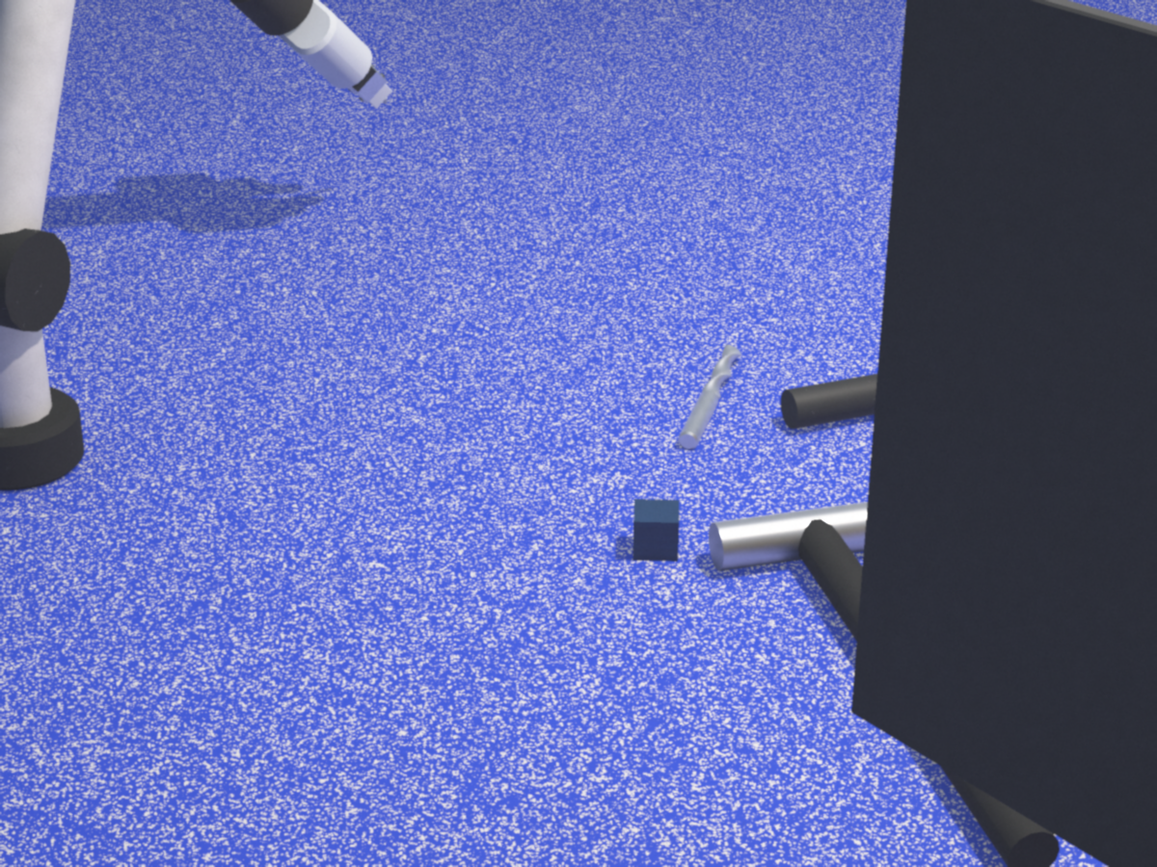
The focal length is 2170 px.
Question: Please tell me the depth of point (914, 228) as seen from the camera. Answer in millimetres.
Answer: 805

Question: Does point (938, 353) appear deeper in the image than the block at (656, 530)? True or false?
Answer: False

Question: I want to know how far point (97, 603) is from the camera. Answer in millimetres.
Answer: 1153

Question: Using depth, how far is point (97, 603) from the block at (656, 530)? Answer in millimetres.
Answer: 301

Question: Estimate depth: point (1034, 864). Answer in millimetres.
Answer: 956

